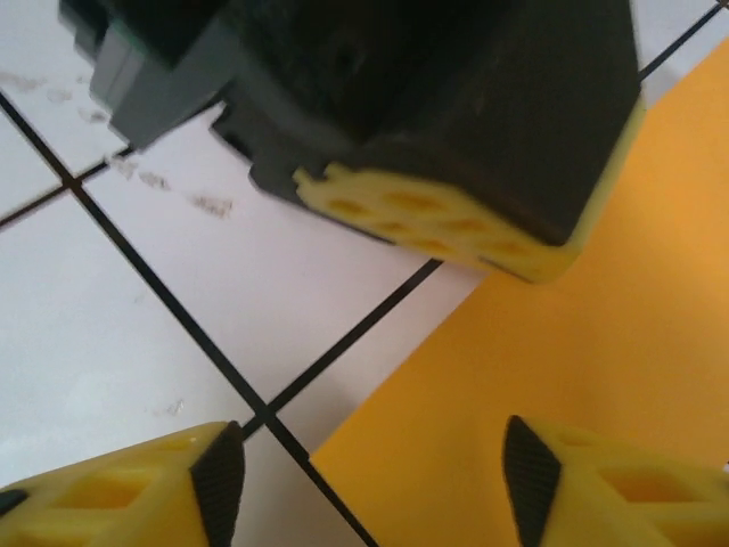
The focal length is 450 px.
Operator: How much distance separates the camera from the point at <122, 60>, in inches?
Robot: 2.4 inches, roughly.
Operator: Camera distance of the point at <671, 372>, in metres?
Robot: About 0.151 metres from the camera.
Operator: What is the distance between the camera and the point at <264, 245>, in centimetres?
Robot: The point at <264, 245> sits about 15.0 centimetres away.
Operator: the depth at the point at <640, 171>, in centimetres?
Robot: Close to 17.9 centimetres.
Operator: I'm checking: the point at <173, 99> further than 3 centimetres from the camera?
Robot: Yep.
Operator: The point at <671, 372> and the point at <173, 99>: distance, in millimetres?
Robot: Around 168 millimetres.
